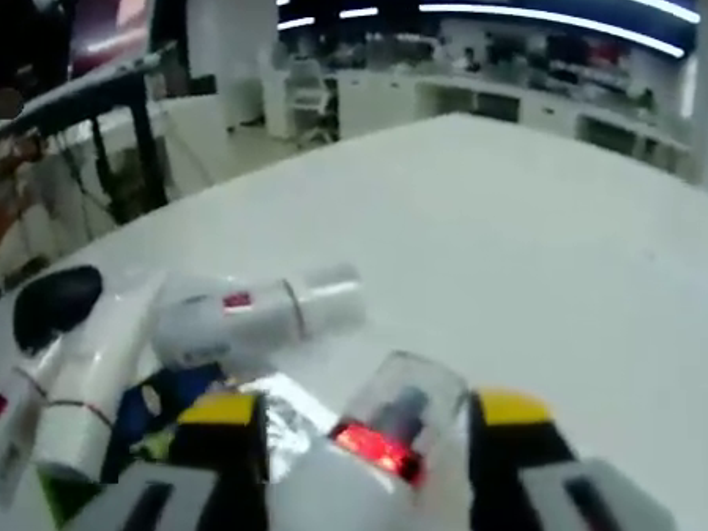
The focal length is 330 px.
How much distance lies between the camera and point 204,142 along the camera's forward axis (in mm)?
1685

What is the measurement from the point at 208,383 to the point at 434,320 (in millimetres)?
138

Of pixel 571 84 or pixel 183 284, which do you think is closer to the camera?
pixel 183 284

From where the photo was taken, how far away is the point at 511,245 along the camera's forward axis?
268mm

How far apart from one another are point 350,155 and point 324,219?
21.7 cm

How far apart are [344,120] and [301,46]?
2353mm

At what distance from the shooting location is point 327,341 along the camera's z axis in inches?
7.47

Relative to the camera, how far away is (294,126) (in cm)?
345.8

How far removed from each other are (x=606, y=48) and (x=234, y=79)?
5171 millimetres

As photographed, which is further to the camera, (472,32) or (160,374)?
(472,32)

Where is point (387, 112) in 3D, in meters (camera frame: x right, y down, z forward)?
(0.268, -1.273, 2.537)

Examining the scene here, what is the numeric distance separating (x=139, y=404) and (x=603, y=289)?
0.330 meters

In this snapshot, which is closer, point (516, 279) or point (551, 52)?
point (516, 279)

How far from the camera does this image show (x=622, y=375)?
144mm

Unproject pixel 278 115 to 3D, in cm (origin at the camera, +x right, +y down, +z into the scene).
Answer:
(-87.8, -169.8, 342.9)

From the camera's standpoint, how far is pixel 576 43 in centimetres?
298.5

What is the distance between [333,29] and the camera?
3.887 meters

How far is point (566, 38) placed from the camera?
3.031 m

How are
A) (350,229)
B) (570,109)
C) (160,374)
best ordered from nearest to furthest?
(160,374), (350,229), (570,109)

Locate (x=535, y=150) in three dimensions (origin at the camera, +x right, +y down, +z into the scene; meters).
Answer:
(0.352, -0.223, 0.546)

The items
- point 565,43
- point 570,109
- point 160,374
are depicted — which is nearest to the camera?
point 160,374

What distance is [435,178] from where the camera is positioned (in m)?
0.400

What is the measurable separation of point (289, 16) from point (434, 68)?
233.4 centimetres
